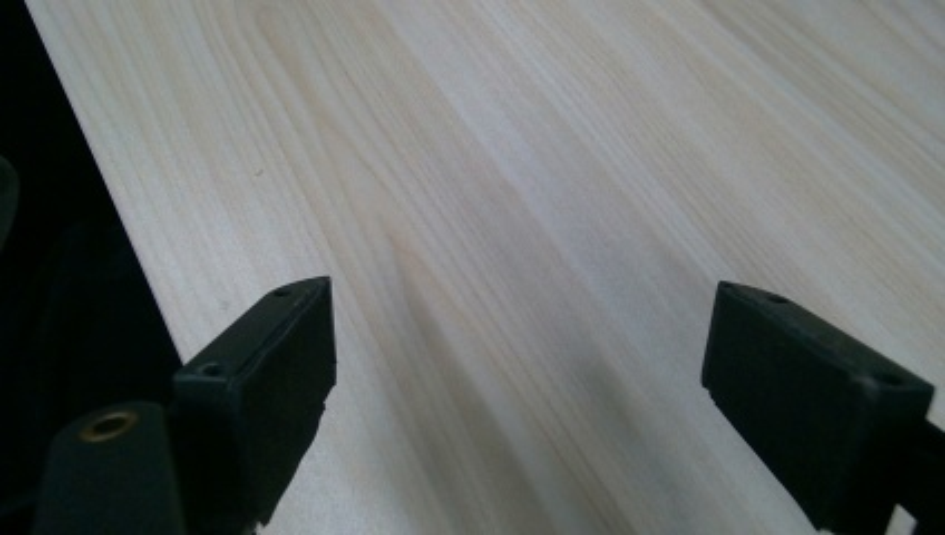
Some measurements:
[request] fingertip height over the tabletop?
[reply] Roughly 26 mm
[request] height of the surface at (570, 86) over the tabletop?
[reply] Roughly 0 mm
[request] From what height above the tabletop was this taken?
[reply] Roughly 135 mm
